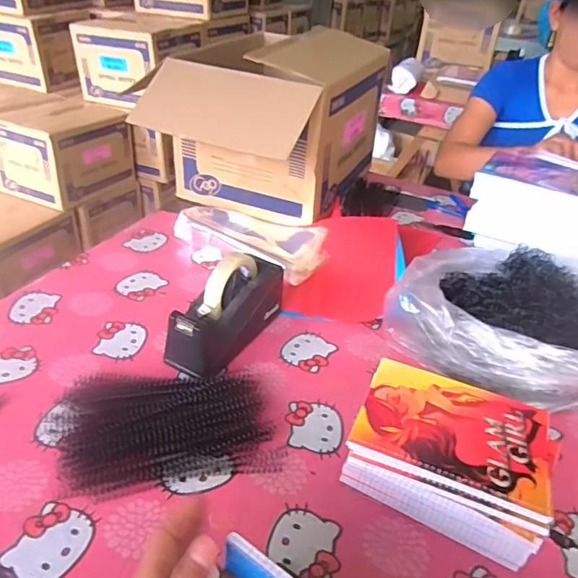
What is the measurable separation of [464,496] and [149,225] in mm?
802

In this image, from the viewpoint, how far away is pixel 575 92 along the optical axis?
4.175 feet

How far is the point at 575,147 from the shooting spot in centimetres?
101.0

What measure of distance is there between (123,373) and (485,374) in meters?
0.499

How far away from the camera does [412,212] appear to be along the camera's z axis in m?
1.216

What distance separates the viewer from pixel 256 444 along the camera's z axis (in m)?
0.623

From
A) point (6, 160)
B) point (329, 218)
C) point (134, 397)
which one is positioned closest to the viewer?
point (134, 397)

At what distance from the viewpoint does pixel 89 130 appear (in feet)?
6.896

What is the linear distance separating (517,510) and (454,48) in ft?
8.217

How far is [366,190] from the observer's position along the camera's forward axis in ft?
4.115

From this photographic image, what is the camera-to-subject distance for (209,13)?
2.497 metres

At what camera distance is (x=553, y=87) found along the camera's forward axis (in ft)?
4.141

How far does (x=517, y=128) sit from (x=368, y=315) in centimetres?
76.1

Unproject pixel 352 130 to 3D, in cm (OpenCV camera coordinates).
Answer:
(14.1, -35.3, 114.5)

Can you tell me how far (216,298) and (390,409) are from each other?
11.27 inches

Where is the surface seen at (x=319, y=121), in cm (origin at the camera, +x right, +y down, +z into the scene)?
(5.7, -30.9, 94.9)

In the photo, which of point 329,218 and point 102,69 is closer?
point 329,218

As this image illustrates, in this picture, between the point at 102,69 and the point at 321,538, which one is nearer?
the point at 321,538

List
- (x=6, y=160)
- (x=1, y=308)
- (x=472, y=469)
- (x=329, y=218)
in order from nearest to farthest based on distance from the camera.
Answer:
(x=472, y=469), (x=1, y=308), (x=329, y=218), (x=6, y=160)

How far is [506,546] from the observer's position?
1.668 ft

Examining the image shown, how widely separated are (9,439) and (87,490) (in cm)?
13.2

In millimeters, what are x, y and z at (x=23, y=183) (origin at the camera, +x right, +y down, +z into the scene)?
(-1103, -440, 2138)
